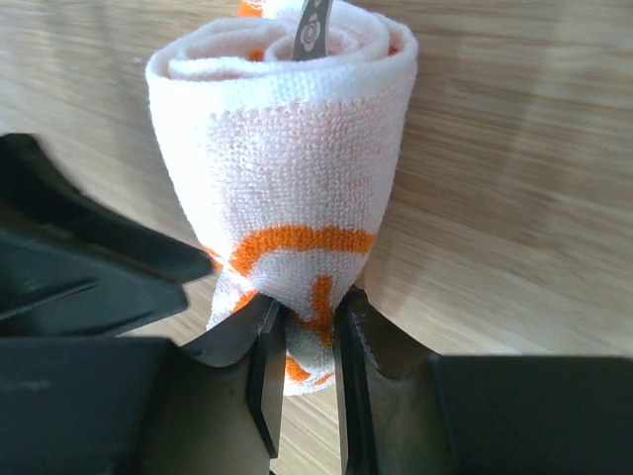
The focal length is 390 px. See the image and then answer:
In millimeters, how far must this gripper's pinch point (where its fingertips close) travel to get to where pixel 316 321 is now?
34

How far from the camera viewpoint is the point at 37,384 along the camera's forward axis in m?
0.032

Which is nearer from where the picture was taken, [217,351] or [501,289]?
[217,351]

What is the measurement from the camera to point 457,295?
0.140 metres

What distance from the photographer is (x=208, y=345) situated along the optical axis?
79 mm

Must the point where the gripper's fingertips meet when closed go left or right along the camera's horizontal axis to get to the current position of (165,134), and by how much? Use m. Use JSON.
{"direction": "left", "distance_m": 0.033}

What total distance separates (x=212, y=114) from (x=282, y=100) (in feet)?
0.051

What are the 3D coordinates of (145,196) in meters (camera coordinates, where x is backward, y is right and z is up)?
(-0.263, -0.117, 0.028)

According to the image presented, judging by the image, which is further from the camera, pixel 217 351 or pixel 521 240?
pixel 521 240

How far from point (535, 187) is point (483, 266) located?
3.2cm

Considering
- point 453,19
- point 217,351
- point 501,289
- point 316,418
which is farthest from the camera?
point 316,418

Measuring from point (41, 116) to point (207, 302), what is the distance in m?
0.224

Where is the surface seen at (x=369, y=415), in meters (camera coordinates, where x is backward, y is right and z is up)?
(-0.053, 0.007, -0.025)

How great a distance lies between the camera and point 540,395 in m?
0.032

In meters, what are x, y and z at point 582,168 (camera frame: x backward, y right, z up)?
(-0.100, 0.069, 0.018)

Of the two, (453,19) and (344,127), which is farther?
(453,19)

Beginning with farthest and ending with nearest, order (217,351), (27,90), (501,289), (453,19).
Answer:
(27,90) > (501,289) > (453,19) > (217,351)

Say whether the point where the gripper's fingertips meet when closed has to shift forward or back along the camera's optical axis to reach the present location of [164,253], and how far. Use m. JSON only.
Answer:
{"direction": "forward", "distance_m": 0.049}

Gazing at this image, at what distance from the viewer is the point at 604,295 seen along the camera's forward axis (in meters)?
0.109

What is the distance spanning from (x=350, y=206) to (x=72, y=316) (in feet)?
0.443

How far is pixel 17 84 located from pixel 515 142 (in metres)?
0.396

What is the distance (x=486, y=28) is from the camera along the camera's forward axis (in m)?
0.101

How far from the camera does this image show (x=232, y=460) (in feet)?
0.206

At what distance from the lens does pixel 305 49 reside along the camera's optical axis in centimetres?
9.5

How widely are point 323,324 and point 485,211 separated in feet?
0.201

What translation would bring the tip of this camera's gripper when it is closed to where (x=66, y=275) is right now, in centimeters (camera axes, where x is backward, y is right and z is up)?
(-0.7, -9.9, 0.2)

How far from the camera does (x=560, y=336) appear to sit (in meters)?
0.122
